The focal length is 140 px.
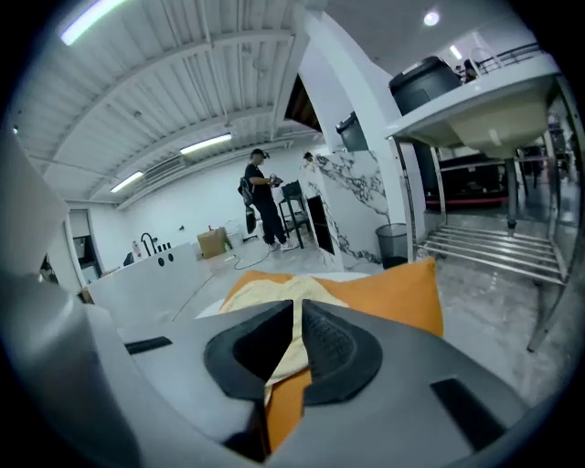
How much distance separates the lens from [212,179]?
3.586m

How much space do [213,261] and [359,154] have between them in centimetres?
300.3

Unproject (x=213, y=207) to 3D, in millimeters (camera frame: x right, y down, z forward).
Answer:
(-2411, -715, 3692)

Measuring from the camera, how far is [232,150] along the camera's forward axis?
364.6 centimetres

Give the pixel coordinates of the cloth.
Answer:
(289,354)

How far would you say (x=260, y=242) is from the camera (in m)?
3.127

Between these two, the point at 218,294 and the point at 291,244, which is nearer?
the point at 218,294

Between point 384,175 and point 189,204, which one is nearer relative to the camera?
point 384,175

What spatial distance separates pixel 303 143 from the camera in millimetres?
4114

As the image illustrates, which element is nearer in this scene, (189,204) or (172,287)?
(172,287)

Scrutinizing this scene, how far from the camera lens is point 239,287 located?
1.265ft

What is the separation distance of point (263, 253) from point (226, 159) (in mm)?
3086

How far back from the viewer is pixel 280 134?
3.336 metres

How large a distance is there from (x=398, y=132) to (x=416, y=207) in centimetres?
53.2

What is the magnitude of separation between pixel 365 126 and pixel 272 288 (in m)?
1.115

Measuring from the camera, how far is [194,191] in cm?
348.9

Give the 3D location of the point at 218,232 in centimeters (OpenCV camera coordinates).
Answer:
(-199.5, 1.2, 329.4)

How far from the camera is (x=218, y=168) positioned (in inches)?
141.12
